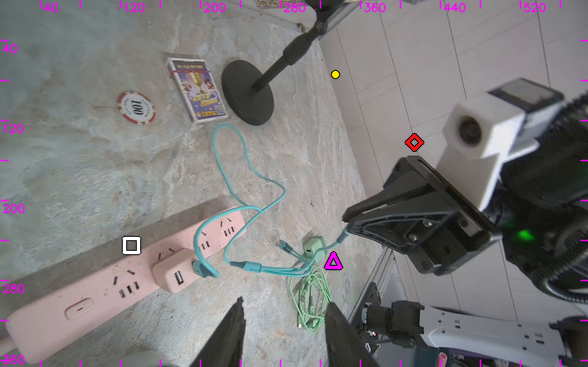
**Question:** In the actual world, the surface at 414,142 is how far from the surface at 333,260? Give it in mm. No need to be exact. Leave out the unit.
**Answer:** 414

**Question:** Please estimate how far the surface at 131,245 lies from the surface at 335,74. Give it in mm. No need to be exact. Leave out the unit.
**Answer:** 690

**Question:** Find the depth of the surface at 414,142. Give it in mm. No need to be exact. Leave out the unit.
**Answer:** 613

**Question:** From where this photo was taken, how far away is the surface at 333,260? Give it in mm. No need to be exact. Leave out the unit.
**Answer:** 510

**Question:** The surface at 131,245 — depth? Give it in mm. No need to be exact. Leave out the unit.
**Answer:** 234

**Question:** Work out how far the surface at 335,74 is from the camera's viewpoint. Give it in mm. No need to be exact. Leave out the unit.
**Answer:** 668

